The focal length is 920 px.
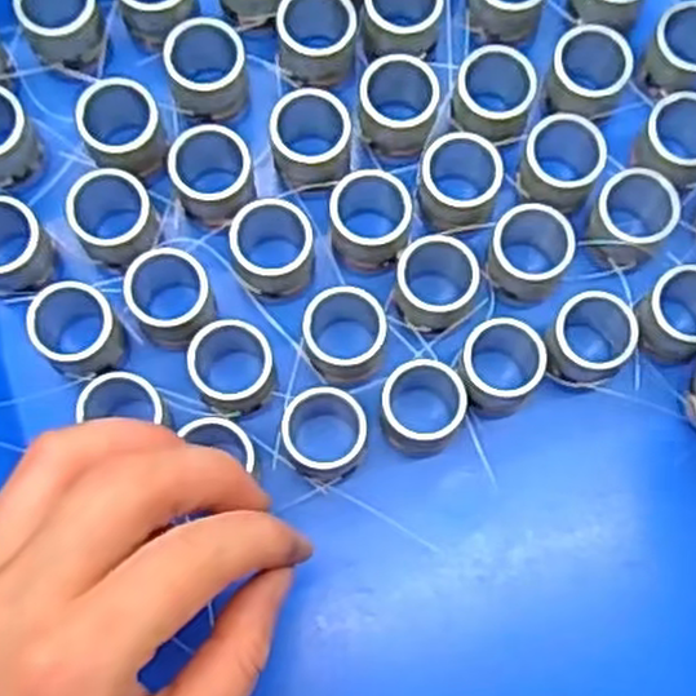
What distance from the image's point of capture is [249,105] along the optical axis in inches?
13.00

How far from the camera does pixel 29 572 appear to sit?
0.192 meters

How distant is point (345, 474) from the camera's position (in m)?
0.282

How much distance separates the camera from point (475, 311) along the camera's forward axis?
0.297 metres

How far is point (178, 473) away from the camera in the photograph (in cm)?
21.3

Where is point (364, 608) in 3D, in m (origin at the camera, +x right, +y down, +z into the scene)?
(0.005, 0.080, 0.271)

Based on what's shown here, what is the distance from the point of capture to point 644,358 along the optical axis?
297 mm

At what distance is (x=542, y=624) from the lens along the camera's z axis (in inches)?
10.77

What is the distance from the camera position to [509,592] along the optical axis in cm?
27.6

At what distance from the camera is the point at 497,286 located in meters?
0.299

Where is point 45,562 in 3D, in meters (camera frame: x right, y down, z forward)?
(-0.064, 0.047, 0.194)
